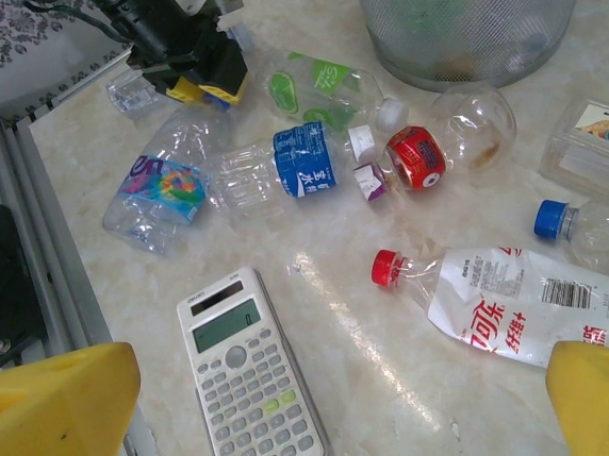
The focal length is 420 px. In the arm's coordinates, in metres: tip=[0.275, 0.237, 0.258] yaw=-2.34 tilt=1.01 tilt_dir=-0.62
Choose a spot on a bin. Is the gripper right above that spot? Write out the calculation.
Bin: at (470, 10)
Going straight down, the gripper lands at: (419, 427)
Gap right in the image ~ 0.078 m
Gap up in the image ~ 0.297 m
Image right, in the arm's axes = (cos(yaw), sin(yaw)) = (cos(-2.34), sin(-2.34)) = (-0.696, -0.718)
Image up, in the arm's axes = (-sin(yaw), cos(yaw)) = (0.718, -0.696)
Move = gap right * image right + gap up * image up = 0.078 * (-0.696, -0.718) + 0.297 * (0.718, -0.696) = (0.159, -0.263) m
Target = tip + move = (0.275, 0.237) + (0.159, -0.263) = (0.434, -0.026) m
Distance to move = sqrt(0.159**2 + (-0.263)**2) = 0.307 m
Lined up (within 0.02 m)? 0.307 >= 0.02, so no
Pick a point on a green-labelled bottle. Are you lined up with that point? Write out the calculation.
Green-labelled bottle: at (321, 95)
Going straight down, the gripper lands at: (419, 427)
Gap right in the image ~ -0.062 m
Gap up in the image ~ 0.282 m
Image right, in the arm's axes = (cos(yaw), sin(yaw)) = (cos(-2.34), sin(-2.34)) = (-0.696, -0.718)
Image up, in the arm's axes = (-sin(yaw), cos(yaw)) = (0.718, -0.696)
Move = gap right * image right + gap up * image up = -0.062 * (-0.696, -0.718) + 0.282 * (0.718, -0.696) = (0.246, -0.152) m
Target = tip + move = (0.275, 0.237) + (0.246, -0.152) = (0.521, 0.085) m
Distance to move = sqrt(0.246**2 + (-0.152)**2) = 0.289 m
Lined up (within 0.02 m)? 0.289 >= 0.02, so no
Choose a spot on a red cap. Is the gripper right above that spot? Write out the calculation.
Red cap: at (385, 268)
Going straight down, the gripper lands at: (419, 427)
Gap right in the image ~ -0.013 m
Gap up in the image ~ 0.111 m
Image right, in the arm's axes = (cos(yaw), sin(yaw)) = (cos(-2.34), sin(-2.34)) = (-0.696, -0.718)
Image up, in the arm's axes = (-sin(yaw), cos(yaw)) = (0.718, -0.696)
Move = gap right * image right + gap up * image up = -0.013 * (-0.696, -0.718) + 0.111 * (0.718, -0.696) = (0.089, -0.068) m
Target = tip + move = (0.275, 0.237) + (0.089, -0.068) = (0.364, 0.169) m
Distance to move = sqrt(0.089**2 + (-0.068)**2) = 0.112 m
Lined up (within 0.02 m)? 0.112 >= 0.02, so no
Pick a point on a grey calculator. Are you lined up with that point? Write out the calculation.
Grey calculator: at (250, 371)
Going straight down, the gripper lands at: (419, 427)
Gap right in the image ~ -0.127 m
Gap up in the image ~ 0.041 m
Image right, in the arm's axes = (cos(yaw), sin(yaw)) = (cos(-2.34), sin(-2.34)) = (-0.696, -0.718)
Image up, in the arm's axes = (-sin(yaw), cos(yaw)) = (0.718, -0.696)
Move = gap right * image right + gap up * image up = -0.127 * (-0.696, -0.718) + 0.041 * (0.718, -0.696) = (0.118, 0.063) m
Target = tip + move = (0.275, 0.237) + (0.118, 0.063) = (0.393, 0.300) m
Distance to move = sqrt(0.118**2 + 0.063**2) = 0.134 m
Lined up (within 0.02 m)? 0.134 >= 0.02, so no
